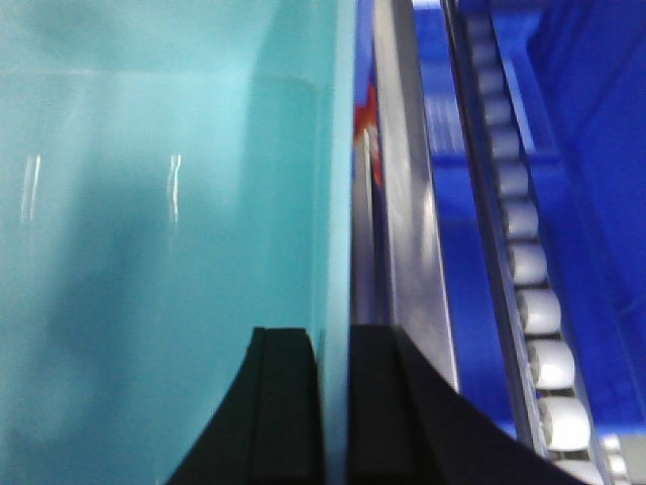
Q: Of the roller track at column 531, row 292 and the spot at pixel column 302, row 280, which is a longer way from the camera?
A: I'd go with the roller track at column 531, row 292.
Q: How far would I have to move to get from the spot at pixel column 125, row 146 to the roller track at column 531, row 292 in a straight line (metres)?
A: Somewhere around 0.270 m.
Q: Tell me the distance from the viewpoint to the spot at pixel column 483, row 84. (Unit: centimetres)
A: The depth is 46.3 cm.
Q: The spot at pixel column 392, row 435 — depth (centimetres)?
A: 8.0 cm from the camera.
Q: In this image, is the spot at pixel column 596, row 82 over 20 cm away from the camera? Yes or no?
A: Yes
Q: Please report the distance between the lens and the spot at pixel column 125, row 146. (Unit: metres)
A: About 0.217 m.
